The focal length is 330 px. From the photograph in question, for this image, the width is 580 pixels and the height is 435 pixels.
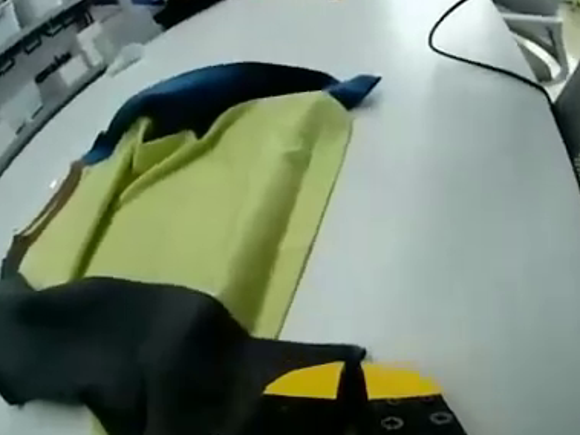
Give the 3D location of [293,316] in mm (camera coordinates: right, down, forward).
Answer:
(0, 45, 146)

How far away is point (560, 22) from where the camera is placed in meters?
0.507

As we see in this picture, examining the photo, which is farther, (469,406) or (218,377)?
(218,377)

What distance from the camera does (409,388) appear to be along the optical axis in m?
0.081

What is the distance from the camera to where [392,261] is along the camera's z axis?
0.148 metres

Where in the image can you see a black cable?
(459, 3)

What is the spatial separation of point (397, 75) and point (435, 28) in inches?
6.22

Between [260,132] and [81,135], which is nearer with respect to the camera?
[260,132]

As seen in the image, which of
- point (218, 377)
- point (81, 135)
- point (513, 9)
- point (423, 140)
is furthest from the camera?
point (513, 9)

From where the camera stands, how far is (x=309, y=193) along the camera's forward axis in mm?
193

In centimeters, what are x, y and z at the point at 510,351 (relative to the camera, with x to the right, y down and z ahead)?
(8.6, 5.5, 10.0)

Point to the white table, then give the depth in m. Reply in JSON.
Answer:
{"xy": [469, 235], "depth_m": 0.143}

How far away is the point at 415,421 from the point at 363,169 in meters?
0.158

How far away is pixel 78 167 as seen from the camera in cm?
34.5

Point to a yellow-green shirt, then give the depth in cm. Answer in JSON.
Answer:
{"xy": [215, 209], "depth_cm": 20.7}

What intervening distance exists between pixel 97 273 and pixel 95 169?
0.554 ft

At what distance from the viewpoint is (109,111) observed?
0.511 metres

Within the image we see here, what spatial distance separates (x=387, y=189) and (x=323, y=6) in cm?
59.1

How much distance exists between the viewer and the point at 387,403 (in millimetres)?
73

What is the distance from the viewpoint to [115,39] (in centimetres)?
170.4
